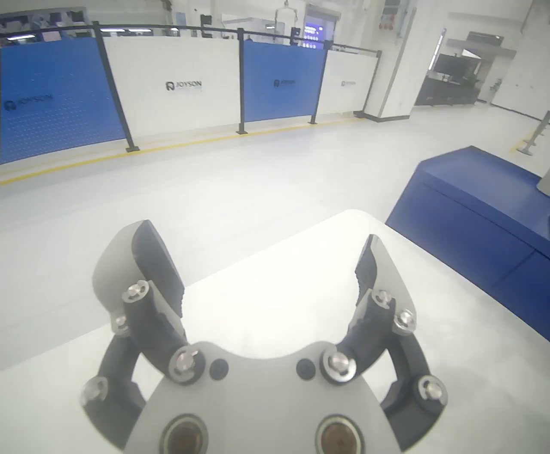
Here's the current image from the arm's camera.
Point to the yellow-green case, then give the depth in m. I don't see any yellow-green case in this image.
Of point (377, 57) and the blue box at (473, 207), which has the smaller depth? Looks like the blue box at (473, 207).
